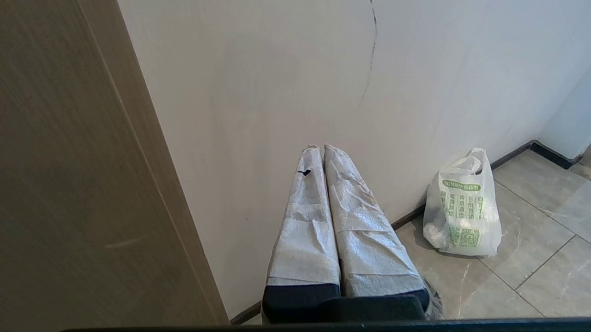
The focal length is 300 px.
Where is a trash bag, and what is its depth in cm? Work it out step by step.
Pixel: (462, 208)
Edges: (456, 161), (465, 255)
Apparent size = sqrt((465 - 456)^2 + (255 - 161)^2) = 94 px
Real size ≈ 31.6 cm
Depth = focal length * real size / apparent size = 300 * 31.6 / 94 = 100.9 cm
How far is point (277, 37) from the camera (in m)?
0.384
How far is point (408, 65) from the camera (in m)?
0.566
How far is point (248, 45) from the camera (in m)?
0.371
